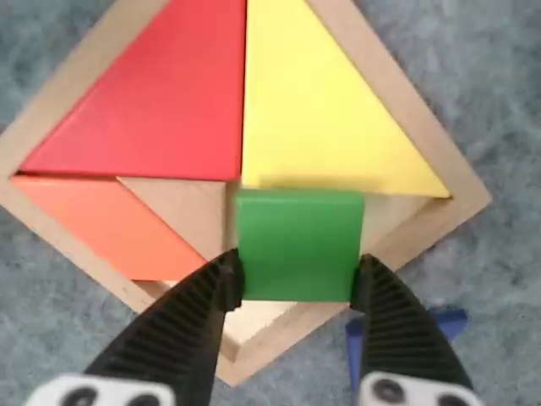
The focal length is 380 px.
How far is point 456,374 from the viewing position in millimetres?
78

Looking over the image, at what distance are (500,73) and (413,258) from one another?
6.9 centimetres

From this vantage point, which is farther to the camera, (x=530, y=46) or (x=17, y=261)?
(x=17, y=261)

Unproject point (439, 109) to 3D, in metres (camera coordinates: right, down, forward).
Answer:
(0.057, -0.029, 0.126)

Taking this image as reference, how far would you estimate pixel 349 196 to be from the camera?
11.3 centimetres

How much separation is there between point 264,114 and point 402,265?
0.08 meters

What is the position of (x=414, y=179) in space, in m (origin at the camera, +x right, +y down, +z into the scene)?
(0.047, -0.006, 0.123)

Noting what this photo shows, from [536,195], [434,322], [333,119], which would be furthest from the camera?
[536,195]

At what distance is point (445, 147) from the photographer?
121 millimetres

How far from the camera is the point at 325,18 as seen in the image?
10.7cm

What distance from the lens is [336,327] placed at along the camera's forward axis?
0.513 feet

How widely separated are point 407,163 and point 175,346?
86mm

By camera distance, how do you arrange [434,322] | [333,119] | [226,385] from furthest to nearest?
[226,385], [333,119], [434,322]

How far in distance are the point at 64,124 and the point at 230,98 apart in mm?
50

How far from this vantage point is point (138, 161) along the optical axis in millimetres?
118

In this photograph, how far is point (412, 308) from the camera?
0.10 m

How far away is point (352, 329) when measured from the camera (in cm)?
15.2

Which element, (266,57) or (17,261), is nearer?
(266,57)

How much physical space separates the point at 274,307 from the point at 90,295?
0.07 m

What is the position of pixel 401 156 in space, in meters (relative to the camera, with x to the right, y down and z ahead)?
(0.042, -0.013, 0.120)

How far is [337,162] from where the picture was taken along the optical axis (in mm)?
120

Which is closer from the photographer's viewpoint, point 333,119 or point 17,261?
point 333,119
